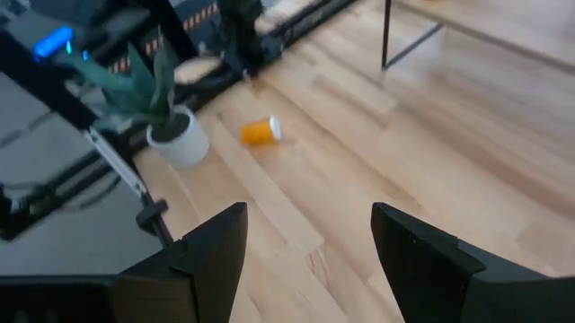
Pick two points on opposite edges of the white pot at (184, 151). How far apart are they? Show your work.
Actual size ≈ 8.9 cm
Opposite edges: (160, 152), (200, 126)
Apparent size = √((200 − 160)² + (152 − 126)²) = 48 px
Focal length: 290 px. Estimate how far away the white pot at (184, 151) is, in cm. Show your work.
Distance = focal length × actual size ÷ apparent size = 290 × 8.9 ÷ 48 = 53.8 cm
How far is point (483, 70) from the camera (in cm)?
53.6
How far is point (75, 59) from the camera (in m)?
0.443
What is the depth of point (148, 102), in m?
0.451
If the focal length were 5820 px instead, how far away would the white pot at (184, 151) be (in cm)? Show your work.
Distance = focal length × actual size ÷ apparent size = 5820 × 8.9 ÷ 48 = 1079.1 cm
